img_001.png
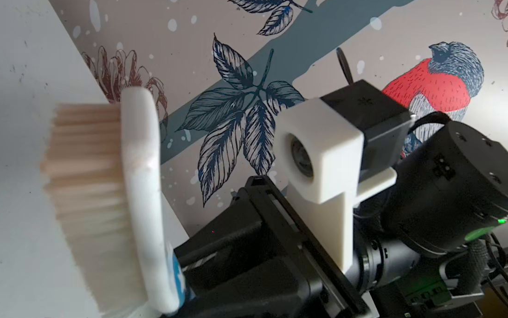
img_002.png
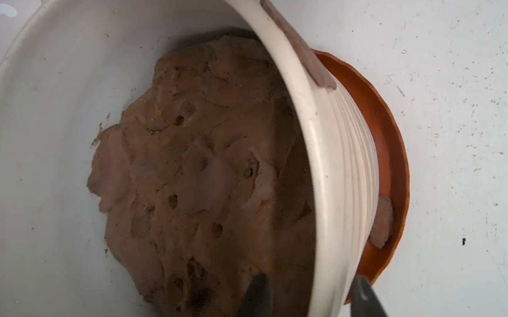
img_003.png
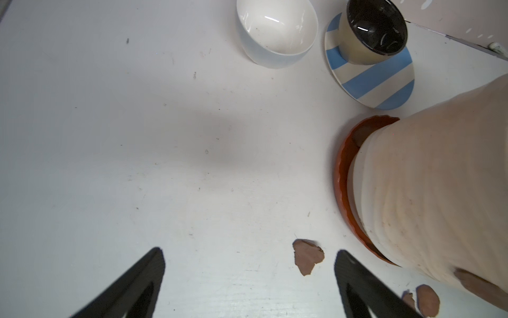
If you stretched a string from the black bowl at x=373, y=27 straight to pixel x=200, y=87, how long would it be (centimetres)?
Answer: 31.8
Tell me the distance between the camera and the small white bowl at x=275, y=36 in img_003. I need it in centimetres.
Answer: 29.1
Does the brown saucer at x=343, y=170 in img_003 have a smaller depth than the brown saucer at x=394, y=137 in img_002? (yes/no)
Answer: no
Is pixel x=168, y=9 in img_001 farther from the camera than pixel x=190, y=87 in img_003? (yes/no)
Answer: yes
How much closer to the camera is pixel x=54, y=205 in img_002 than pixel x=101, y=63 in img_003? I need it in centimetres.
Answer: 3.6
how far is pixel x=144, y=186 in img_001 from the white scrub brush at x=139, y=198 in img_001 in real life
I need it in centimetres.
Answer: 0.4
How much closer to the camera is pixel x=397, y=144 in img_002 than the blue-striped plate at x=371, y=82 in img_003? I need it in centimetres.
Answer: 11.3
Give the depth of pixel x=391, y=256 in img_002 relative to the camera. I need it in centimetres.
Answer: 23.4
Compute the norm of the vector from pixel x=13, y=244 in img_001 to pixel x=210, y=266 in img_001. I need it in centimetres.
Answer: 32.1
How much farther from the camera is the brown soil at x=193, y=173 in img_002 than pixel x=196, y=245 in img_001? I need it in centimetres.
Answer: 3.1
